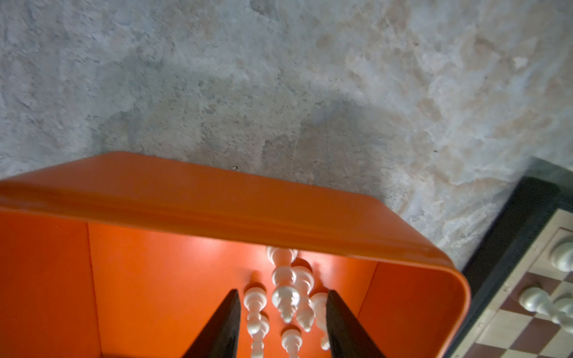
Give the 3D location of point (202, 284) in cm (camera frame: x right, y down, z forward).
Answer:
(-5.3, 6.3, 13.5)

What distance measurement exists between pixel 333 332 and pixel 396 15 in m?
0.139

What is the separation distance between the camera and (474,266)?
0.143m

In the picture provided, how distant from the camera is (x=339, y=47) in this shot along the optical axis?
0.101m

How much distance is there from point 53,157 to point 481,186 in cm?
25.3

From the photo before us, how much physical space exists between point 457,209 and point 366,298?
84mm

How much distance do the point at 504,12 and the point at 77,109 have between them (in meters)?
0.219

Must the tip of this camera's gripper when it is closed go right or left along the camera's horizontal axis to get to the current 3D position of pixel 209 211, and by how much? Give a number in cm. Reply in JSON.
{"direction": "left", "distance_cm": 2.4}

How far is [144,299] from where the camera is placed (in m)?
0.136

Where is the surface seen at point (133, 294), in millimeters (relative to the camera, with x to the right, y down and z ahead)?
(-99, 68, 134)

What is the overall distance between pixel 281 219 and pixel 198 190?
0.036 metres

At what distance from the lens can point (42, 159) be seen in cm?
10.9

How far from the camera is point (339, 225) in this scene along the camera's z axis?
78 millimetres

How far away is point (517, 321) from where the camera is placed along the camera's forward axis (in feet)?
0.474

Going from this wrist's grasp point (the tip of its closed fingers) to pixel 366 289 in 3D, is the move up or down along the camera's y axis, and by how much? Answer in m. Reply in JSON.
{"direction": "down", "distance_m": 0.019}

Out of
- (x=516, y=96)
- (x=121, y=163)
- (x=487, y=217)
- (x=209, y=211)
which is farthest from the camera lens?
(x=487, y=217)

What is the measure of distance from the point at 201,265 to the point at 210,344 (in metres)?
0.074

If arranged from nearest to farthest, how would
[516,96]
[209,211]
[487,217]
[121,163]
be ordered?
[209,211] → [121,163] → [516,96] → [487,217]

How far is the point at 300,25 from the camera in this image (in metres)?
0.097

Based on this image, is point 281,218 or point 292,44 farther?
point 292,44

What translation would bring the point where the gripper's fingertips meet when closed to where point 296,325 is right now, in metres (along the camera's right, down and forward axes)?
(0.011, 0.048, 0.057)

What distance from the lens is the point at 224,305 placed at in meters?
0.082

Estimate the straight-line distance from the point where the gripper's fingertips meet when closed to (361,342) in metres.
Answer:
0.040

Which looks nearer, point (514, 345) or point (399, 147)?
point (399, 147)

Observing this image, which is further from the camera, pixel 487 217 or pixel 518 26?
pixel 487 217

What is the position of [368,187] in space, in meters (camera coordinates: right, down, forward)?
(0.053, 0.002, 0.125)

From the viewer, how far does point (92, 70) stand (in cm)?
9.8
